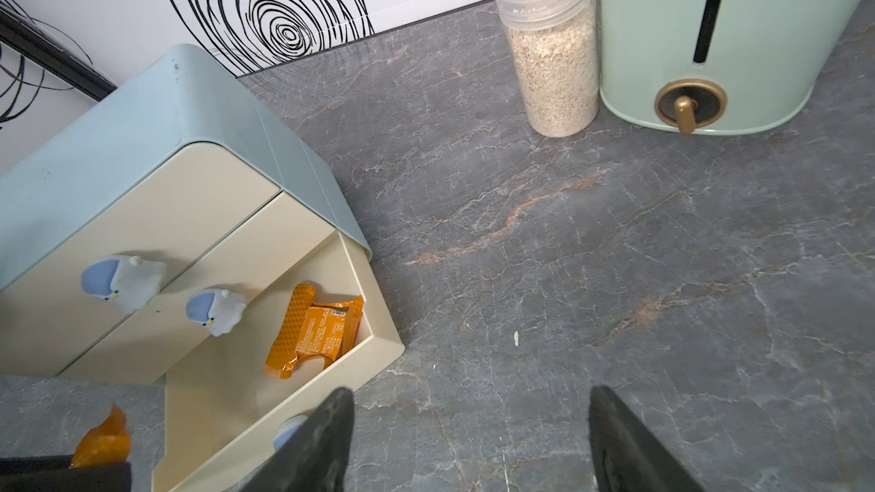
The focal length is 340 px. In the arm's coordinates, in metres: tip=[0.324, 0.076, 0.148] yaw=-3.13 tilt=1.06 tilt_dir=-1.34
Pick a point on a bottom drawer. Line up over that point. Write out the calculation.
Bottom drawer: at (228, 406)
Spot straight below the gripper: (554, 417)
Offset right in the image ≈ -0.266 m
Offset up in the image ≈ 0.006 m
Image right, in the arm's axes = (cos(yaw), sin(yaw)) = (cos(-3.13), sin(-3.13)) = (-1.000, -0.012)
Image up, in the arm's axes = (-sin(yaw), cos(yaw)) = (0.012, -1.000)
Move = offset right × image right + offset up × image up = -0.266 × (-1.000, -0.012) + 0.006 × (0.012, -1.000) = (0.266, -0.003) m
Target = tip + move = (0.324, 0.076) + (0.266, -0.003) = (0.590, 0.073) m
Distance to move = √(0.266² + (-0.003)²) = 0.266 m
Lined up to begin with (within 0.02 m)? 0.266 ≥ 0.02, so no
